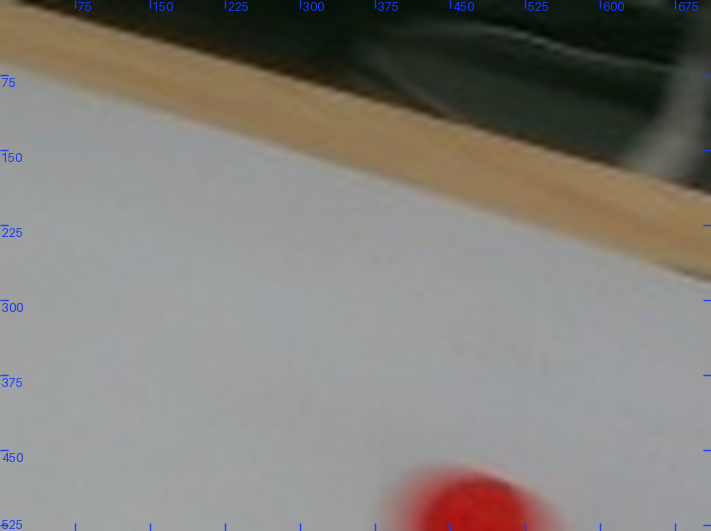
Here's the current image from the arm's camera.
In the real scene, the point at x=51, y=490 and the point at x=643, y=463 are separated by 0.176 m, point to point.
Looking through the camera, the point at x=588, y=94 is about 1.988 m away.
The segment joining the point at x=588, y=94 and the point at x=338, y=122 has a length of 1.476 m.
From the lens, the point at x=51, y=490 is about 0.331 m away.
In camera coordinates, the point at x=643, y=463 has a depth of 0.369 m.
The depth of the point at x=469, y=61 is 2.047 m.
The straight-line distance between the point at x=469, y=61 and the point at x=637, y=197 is 1.541 m.
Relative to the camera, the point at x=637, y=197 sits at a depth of 0.537 m.
